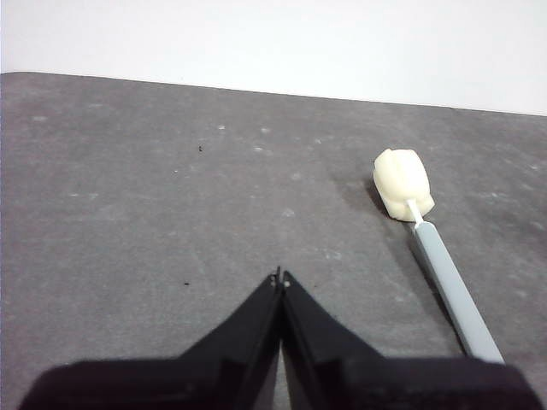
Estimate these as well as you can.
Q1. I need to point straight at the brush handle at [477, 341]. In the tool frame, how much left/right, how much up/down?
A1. 134mm right and 108mm down

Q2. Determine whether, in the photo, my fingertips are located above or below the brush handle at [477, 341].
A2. above

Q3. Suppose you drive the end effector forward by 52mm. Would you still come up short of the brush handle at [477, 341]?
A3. yes

